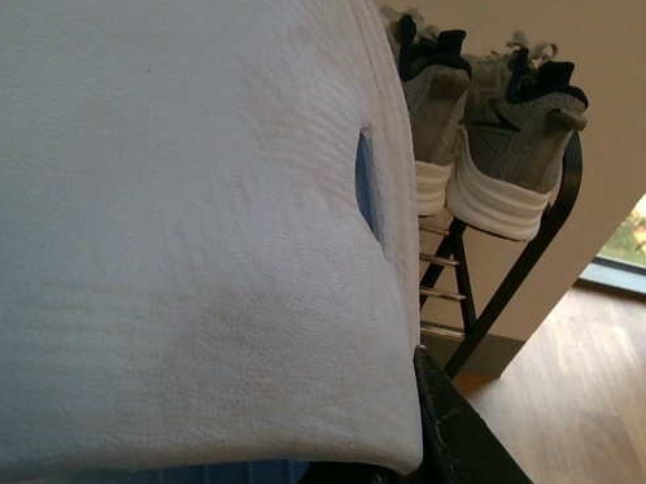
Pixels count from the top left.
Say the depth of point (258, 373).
6.2 centimeters
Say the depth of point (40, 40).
8.0 centimeters
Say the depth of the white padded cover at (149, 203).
6.7 centimeters
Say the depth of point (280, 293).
6.5 centimeters
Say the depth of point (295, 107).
8.1 centimeters
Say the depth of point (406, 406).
7.1 centimeters
